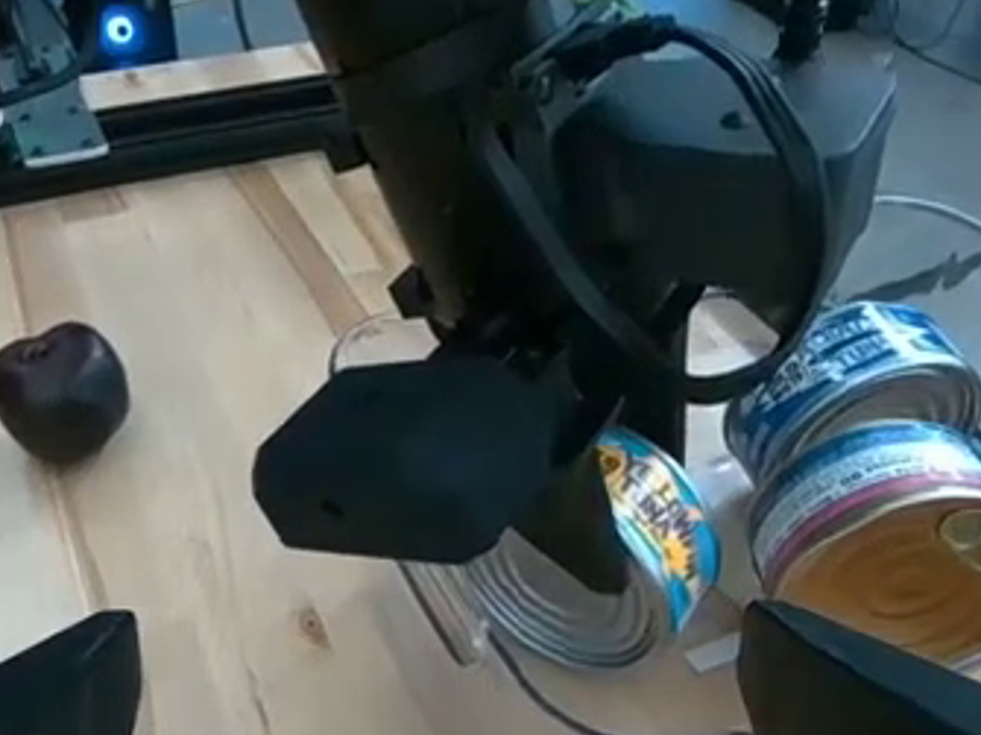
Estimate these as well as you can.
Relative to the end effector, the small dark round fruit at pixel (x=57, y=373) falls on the left.
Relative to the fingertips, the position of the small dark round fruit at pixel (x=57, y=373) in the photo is higher.
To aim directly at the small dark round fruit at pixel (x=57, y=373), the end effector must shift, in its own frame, down.
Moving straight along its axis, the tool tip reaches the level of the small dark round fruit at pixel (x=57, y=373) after 28 centimetres.
